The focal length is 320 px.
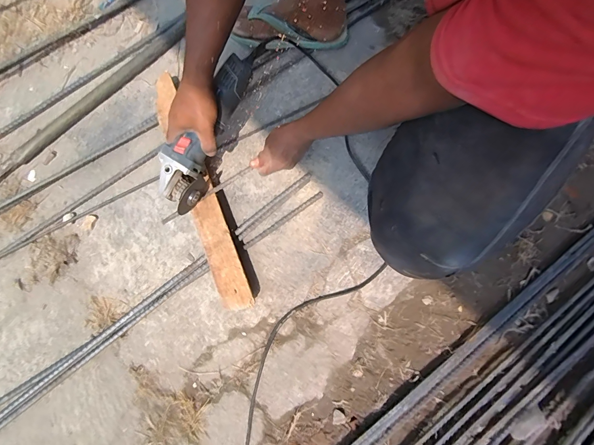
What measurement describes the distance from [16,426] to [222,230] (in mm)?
516

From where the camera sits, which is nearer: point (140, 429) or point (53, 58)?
point (140, 429)

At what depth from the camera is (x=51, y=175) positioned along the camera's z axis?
64.1cm

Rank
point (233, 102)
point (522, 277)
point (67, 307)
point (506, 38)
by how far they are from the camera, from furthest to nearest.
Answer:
point (522, 277) → point (67, 307) → point (233, 102) → point (506, 38)

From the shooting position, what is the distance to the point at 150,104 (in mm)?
694

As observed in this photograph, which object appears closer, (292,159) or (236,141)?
(292,159)

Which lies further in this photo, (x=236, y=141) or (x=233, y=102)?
(x=236, y=141)

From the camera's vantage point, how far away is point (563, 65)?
0.696 ft

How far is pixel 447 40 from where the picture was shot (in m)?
0.277

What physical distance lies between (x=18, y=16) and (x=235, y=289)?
817 millimetres

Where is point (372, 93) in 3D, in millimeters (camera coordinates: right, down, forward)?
(86, -150, 377)

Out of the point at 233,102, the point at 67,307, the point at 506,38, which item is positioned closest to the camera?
the point at 506,38

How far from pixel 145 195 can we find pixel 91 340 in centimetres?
29.6

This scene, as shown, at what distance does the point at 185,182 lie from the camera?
21.32 inches

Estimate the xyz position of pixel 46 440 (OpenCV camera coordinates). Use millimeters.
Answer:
(-458, 399, 568)

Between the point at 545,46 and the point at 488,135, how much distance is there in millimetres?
114

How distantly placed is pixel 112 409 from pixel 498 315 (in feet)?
2.479

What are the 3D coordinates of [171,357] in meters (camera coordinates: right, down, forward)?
(-0.241, 0.256, 0.603)

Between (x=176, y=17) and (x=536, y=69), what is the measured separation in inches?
29.31

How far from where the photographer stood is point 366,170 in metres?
0.685

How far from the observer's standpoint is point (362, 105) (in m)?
0.391

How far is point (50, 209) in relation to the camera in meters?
0.639

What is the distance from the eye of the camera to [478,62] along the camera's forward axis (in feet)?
0.863
